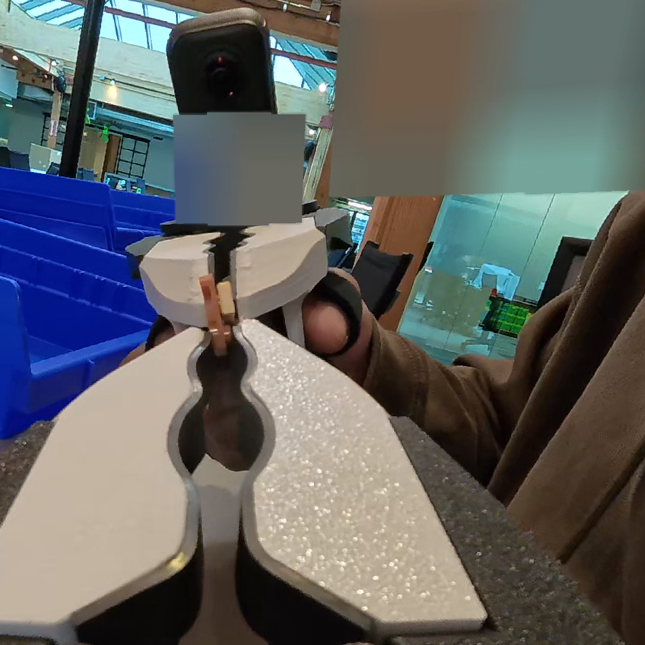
[request] Given the spot at pixel [206, 535] and the spot at pixel [327, 303], return the one farther from the camera.
[reply] The spot at pixel [206, 535].
[request] Range to the spot at pixel [84, 290]?
[reply] 0.481 m.
[request] Is the spot at pixel [89, 634] more distant from the camera than 0.1 m?
[reply] No.
[request] Estimate the distance between the camera and the spot at pixel [380, 256].
[reply] 1.166 m.
[request] Estimate the distance between the camera and the spot at pixel [588, 479].
[reply] 0.264 m.
[request] Camera distance of the spot at pixel [365, 252]?
[reply] 1.353 m.
[request] In three-dimensional space, how far apart are the spot at pixel [89, 634] and the spot at pixel [588, 479]?
[reply] 0.253 m.
